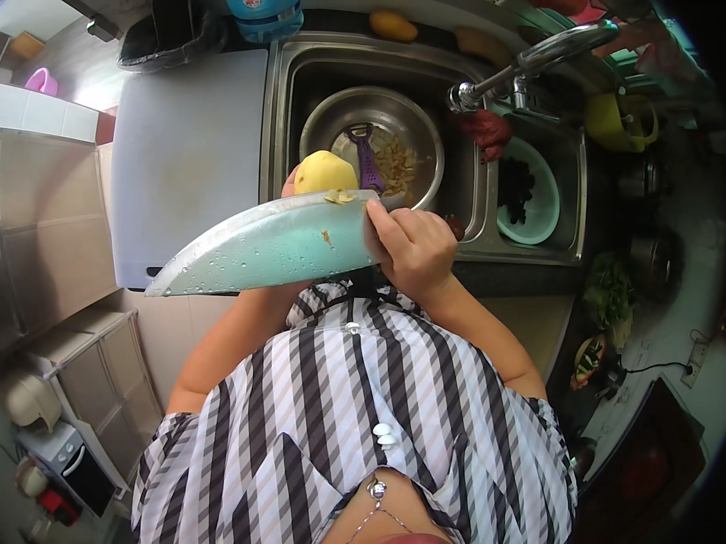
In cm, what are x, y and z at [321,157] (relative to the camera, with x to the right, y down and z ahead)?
(-3.9, -11.4, 25.8)

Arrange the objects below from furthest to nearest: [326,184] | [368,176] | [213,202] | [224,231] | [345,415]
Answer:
1. [368,176]
2. [213,202]
3. [326,184]
4. [224,231]
5. [345,415]

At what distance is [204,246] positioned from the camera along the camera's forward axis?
0.19 metres

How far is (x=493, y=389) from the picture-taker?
20.1cm

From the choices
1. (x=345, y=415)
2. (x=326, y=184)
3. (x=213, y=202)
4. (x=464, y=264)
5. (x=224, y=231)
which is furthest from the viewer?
(x=464, y=264)

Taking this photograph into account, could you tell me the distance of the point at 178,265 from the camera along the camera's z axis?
17.3cm

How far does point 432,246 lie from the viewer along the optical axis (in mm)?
269

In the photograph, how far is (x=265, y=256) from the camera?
0.21m

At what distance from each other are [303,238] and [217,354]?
167 millimetres

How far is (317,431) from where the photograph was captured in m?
0.16

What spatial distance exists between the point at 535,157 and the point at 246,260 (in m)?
0.81

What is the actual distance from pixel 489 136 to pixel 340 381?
52.8cm

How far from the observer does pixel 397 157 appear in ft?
2.25

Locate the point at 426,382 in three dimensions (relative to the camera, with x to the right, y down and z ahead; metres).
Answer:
(0.051, 0.085, 0.201)

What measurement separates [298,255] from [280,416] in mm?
129

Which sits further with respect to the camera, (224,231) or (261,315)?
(261,315)

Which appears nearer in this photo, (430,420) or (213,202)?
(430,420)

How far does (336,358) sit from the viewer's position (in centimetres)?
20.4

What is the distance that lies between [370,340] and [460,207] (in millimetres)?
487

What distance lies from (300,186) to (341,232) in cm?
6.5

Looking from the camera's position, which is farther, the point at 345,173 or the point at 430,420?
the point at 345,173

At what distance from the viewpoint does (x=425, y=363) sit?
0.701 ft

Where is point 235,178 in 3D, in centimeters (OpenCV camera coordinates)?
(-20.4, -15.4, 40.2)
